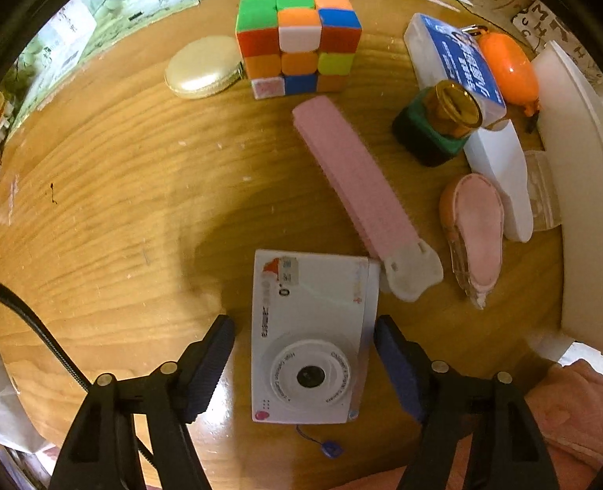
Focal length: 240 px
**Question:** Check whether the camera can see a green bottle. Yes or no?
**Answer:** Yes.

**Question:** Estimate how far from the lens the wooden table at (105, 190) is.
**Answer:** 0.116 m.

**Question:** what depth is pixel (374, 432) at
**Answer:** 0.122 m.

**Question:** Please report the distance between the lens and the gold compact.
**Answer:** 0.106 m.

